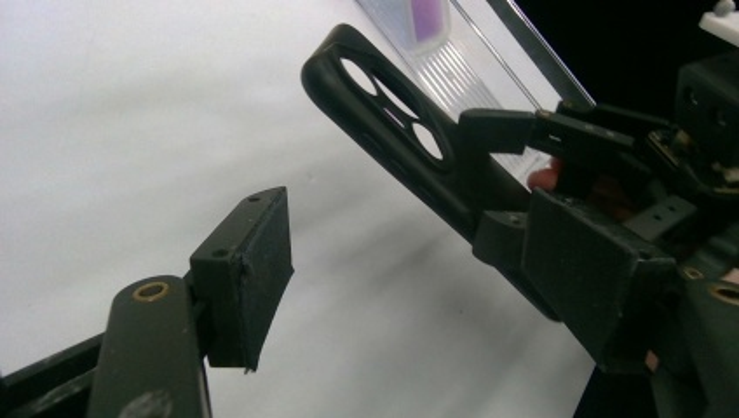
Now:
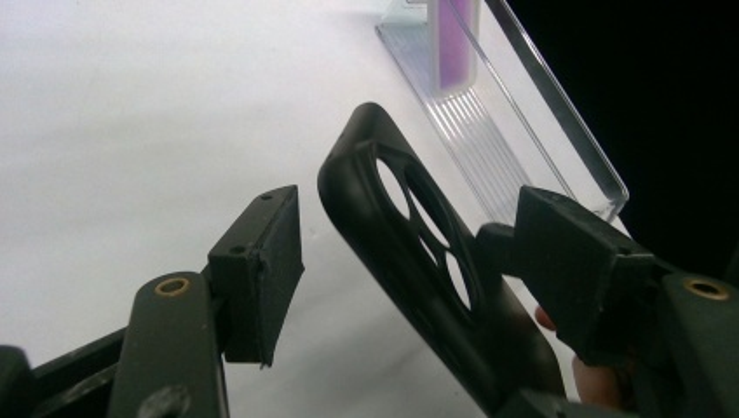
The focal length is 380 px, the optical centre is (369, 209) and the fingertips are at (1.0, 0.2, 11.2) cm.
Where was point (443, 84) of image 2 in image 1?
[419, 36]
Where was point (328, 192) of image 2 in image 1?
[309, 83]
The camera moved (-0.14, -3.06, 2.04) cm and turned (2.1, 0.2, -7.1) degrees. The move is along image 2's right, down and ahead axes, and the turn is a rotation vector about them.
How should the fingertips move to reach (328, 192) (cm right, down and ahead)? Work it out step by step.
In image 1: (309, 83)
Lens distortion: small
Corrected for the turn = (309, 83) rotated by (-2.1, -0.2, 7.1) degrees = (323, 92)
Shift in y = 92 - 192 = -100 px
Pixels from centre = 92 - 209 = -117 px
Depth = (focal length × move down - pixels from centre × move ahead) / shift = (380 × (-3.06) - (-117) × 2.04) / (-100) = (-1162.8 - (-238.68)) / (-100) = -924.12 / (-100) = 9.2 cm
Right of the camera = (x - centre x) × depth / focal length = (328 - 369) × 9.2 / 380 = -1.0 cm
Down from the camera = (y - centre y) × depth / focal length = (192 - 209) × 9.2 / 380 = -0.4 cm
Offset = (right, down, depth) - fingertips = (-1.0, -0.4, 9.2) - (1.0, 0.2, 11.2) = (-2.0, -0.6, -2.0) cm
Is that point where the fingertips would close? maybe
